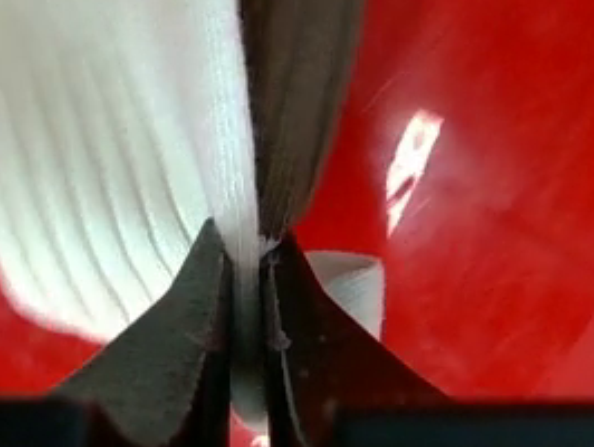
Distance of the surface at (x=456, y=41) from the lens in cm?
Depth: 18.2 centimetres.
Let me check the distance from the surface at (x=456, y=41) to the surface at (x=474, y=34). Give it in cm.
I'd say 0.4 centimetres.
Find the depth of the surface at (x=48, y=25). Give it in cm.
Maybe 16.3 centimetres.
How far does the camera sit from the surface at (x=179, y=150) in cm?
Looks like 15.9 centimetres.
